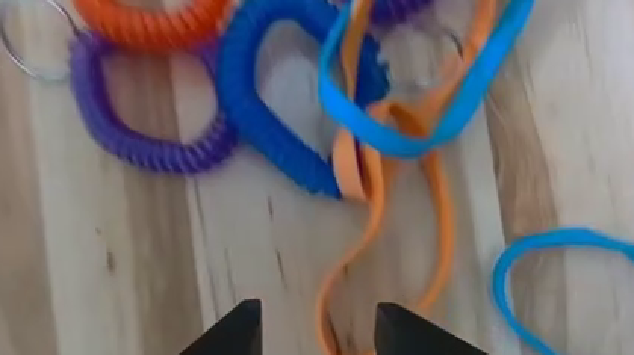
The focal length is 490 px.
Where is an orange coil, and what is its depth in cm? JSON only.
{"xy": [146, 30], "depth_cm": 13.0}
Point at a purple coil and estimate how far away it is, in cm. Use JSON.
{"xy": [159, 156], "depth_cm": 13.8}
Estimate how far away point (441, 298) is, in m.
0.139
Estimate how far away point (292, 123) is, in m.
0.142
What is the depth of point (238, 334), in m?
0.087
